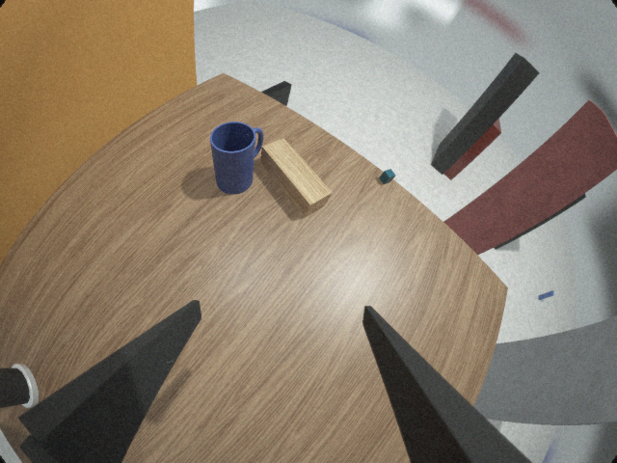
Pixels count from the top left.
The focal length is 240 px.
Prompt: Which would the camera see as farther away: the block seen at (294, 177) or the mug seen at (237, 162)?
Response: block

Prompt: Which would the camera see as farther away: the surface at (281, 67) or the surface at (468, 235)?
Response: surface at (281, 67)

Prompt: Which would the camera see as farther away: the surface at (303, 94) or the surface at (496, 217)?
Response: surface at (303, 94)

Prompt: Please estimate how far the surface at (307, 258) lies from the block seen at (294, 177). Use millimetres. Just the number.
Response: 141

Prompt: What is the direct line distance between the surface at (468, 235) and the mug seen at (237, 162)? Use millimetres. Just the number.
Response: 1380

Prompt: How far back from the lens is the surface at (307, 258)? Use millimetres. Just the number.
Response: 399

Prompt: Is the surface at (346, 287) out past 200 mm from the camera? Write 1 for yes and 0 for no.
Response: 1

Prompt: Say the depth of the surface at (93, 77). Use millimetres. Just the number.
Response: 340

